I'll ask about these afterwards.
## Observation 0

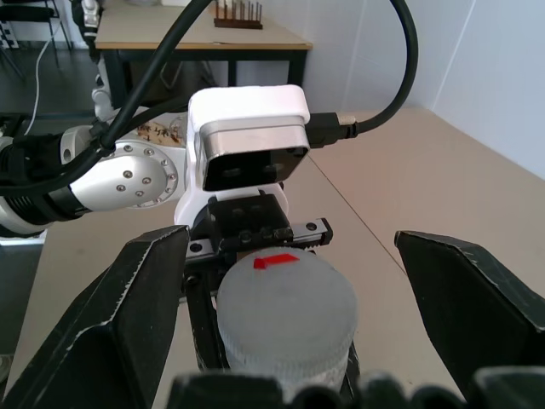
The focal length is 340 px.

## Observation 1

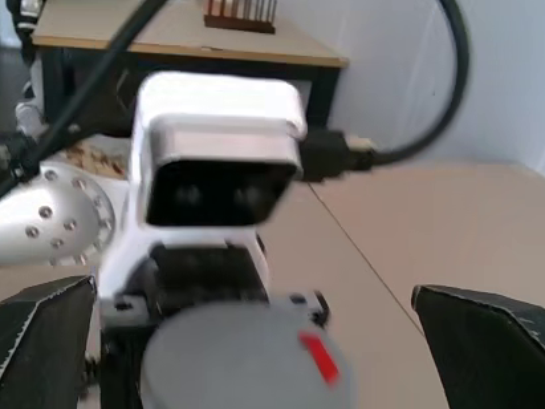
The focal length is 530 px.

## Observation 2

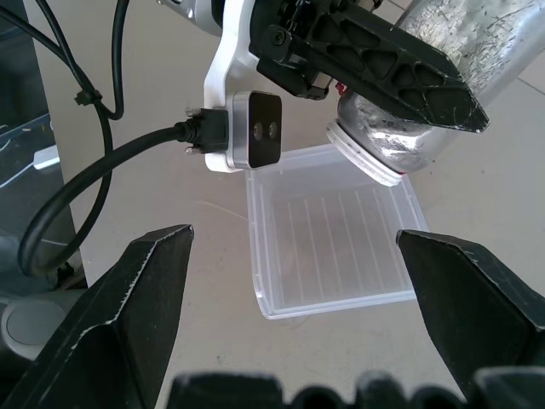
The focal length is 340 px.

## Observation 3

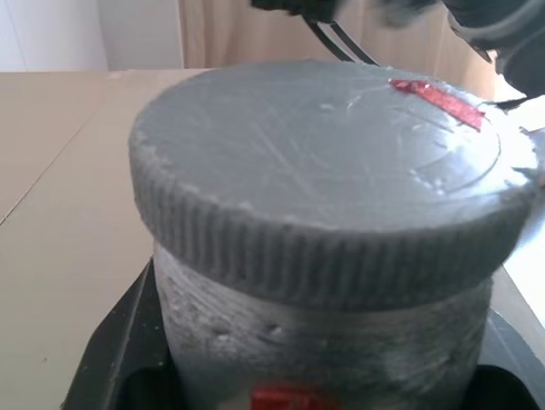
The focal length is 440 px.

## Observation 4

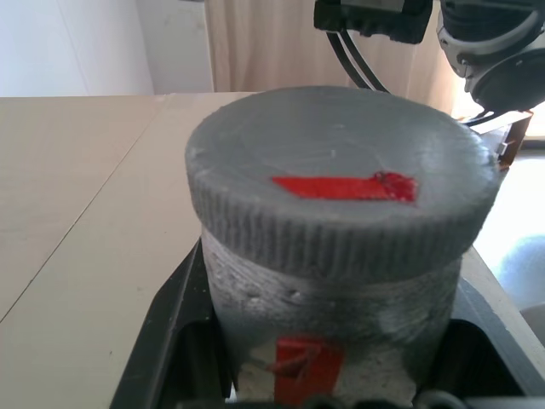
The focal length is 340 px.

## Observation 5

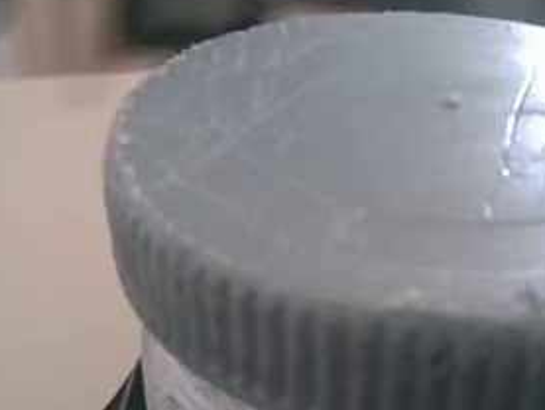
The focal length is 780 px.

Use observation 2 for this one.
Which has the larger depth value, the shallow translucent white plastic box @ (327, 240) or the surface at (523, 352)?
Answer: For the shallow translucent white plastic box @ (327, 240) versus the surface at (523, 352), the deeper object is the shallow translucent white plastic box @ (327, 240).
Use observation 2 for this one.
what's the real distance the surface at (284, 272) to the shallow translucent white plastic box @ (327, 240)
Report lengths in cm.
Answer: The distance from the surface at (284, 272) to the shallow translucent white plastic box @ (327, 240) is 4.0 cm.
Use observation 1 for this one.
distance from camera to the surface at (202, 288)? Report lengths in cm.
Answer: In camera coordinates, the surface at (202, 288) has a depth of 15.4 cm.
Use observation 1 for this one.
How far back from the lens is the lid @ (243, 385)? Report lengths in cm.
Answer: The distance between the lens and the lid @ (243, 385) is 10.3 cm.
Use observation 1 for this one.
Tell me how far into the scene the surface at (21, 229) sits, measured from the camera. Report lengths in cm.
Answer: From the lens, the surface at (21, 229) is about 21.9 cm away.
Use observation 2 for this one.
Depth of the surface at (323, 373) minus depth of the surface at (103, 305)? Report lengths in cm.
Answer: From the viewpoint, the surface at (323, 373) is farther than the surface at (103, 305) by approximately 14.9 cm.
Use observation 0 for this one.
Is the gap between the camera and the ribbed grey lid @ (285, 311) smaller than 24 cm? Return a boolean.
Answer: True
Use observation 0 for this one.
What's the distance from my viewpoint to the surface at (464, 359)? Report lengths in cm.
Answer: Looking through the camera, the surface at (464, 359) is about 7.3 cm away.
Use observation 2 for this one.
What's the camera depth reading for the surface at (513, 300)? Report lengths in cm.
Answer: The photo places the surface at (513, 300) at a depth of 6.2 cm.
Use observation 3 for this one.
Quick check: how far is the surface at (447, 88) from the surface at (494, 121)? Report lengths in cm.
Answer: The real-world distance between the surface at (447, 88) and the surface at (494, 121) is approximately 0.9 cm.
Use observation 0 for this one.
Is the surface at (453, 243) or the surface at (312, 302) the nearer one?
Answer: From the camera's viewpoint, the closer of the surface at (453, 243) and the surface at (312, 302) is the surface at (453, 243).
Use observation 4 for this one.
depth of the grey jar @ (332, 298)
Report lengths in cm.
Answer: The grey jar @ (332, 298) sits 5.5 cm from the camera.
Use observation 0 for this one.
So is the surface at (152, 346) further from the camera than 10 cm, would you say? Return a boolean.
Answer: False
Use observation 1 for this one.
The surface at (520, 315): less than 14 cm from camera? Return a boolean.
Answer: True
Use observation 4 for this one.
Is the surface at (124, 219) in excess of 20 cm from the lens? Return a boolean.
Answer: True
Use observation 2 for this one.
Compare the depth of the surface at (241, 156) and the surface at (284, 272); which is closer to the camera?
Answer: Of the surface at (241, 156) and the surface at (284, 272), the lower depth value goes to the surface at (241, 156).
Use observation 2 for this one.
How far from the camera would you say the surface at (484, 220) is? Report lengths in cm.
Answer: Looking through the camera, the surface at (484, 220) is about 23.8 cm away.
